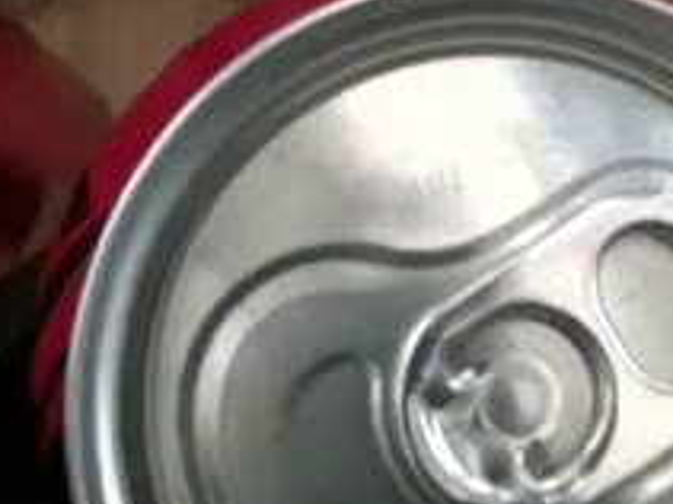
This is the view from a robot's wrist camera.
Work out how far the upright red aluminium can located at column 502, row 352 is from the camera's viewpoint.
7.1 centimeters from the camera.

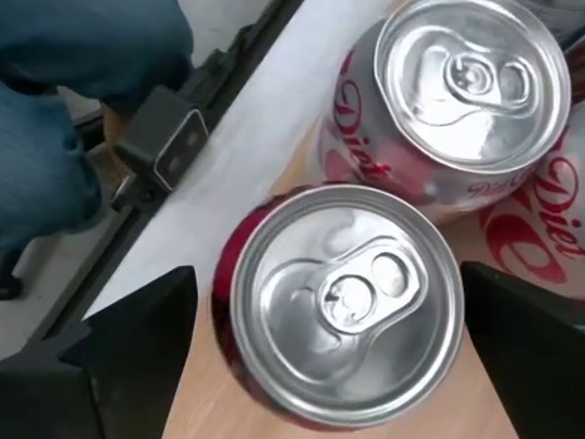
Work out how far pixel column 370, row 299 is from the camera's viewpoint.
9.1 centimeters from the camera.

